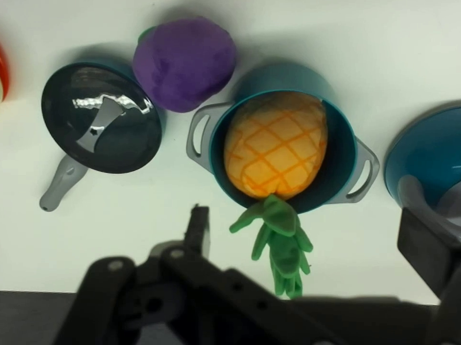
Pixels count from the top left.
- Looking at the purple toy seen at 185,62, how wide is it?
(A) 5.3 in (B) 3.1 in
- B
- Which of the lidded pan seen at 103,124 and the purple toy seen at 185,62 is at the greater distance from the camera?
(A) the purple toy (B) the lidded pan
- B
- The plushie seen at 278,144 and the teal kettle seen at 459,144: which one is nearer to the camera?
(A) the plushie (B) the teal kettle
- A
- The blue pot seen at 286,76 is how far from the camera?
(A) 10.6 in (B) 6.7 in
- A
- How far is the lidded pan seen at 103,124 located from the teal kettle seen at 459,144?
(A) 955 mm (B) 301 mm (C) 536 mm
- B
